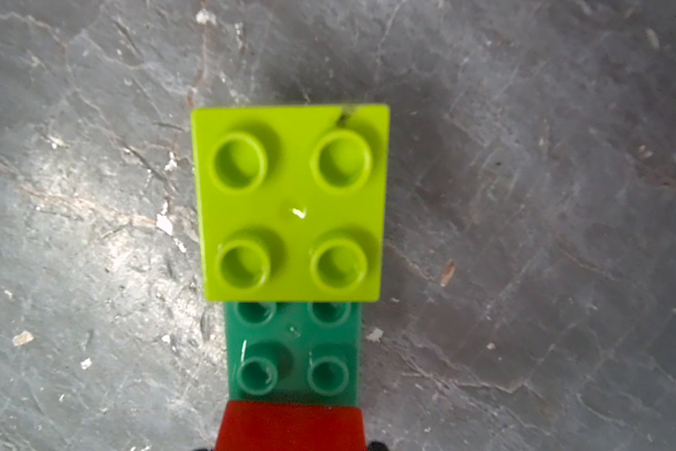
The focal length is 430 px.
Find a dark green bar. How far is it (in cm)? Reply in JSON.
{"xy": [294, 352], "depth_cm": 9.4}
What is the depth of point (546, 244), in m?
0.11
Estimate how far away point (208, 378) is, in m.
0.13
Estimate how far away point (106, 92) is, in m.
0.11
